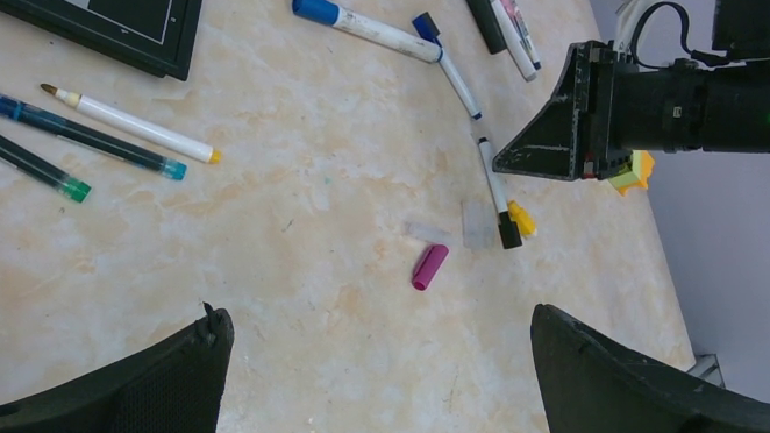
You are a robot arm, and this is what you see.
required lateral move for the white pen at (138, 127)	left
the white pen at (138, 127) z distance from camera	10 inches
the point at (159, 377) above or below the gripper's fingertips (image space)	below
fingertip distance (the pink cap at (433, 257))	9 inches
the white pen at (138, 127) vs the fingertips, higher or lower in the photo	higher
